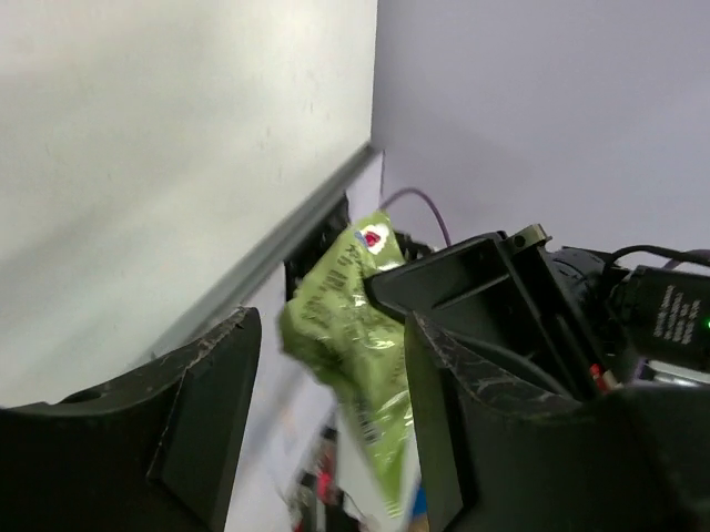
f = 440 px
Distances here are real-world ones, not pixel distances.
Question: How far is pixel column 466, row 370 from pixel column 374, row 39? Tell me briefly.
Answer: Best guess: 0.666 m.

Question: Figure out whether pixel column 52, row 287 or pixel column 374, row 39 is nearer the camera. Answer in a sentence.
Answer: Pixel column 52, row 287 is nearer the lens.

Question: Pixel column 52, row 287 and pixel column 566, row 333: distance? Tell me briefly.
Answer: Somewhere around 0.276 m.

